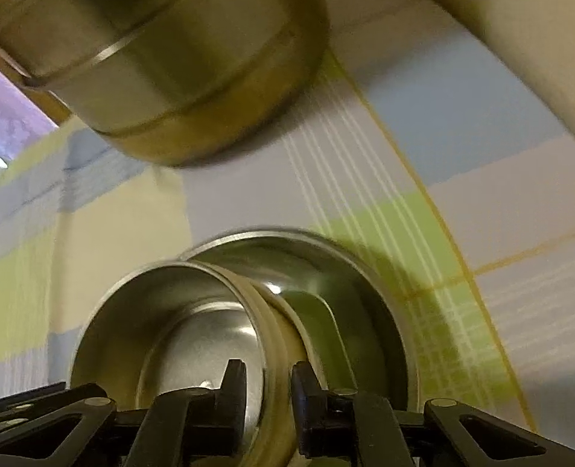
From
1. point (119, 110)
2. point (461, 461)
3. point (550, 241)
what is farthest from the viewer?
point (119, 110)

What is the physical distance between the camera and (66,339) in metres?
0.37

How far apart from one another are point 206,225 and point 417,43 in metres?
0.25

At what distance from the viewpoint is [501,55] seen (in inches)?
13.46

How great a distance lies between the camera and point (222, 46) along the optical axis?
305 mm

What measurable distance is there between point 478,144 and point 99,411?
298 mm

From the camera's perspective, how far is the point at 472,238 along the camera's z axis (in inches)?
10.61

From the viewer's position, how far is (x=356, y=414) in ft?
0.28

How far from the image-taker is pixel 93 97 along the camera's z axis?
32.2 cm

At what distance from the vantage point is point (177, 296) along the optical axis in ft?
0.66

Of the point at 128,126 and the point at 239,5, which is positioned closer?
the point at 239,5

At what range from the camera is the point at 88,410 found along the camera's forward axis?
8.3cm

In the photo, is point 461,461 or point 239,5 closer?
point 461,461

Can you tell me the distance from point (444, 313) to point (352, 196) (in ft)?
0.36

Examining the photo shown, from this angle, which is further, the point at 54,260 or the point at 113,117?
the point at 54,260

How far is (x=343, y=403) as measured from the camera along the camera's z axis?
0.10 m

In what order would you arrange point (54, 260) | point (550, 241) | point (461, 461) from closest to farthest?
point (461, 461) → point (550, 241) → point (54, 260)

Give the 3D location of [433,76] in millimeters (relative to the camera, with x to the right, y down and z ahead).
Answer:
(123, -132, 349)

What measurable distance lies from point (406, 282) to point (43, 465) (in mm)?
244

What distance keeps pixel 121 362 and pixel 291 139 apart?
24.2 cm

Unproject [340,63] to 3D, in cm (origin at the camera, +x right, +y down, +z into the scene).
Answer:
(5.1, -16.0, 40.2)

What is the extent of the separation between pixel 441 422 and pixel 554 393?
176 mm

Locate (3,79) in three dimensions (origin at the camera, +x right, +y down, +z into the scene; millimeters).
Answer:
(-1003, -570, 1314)
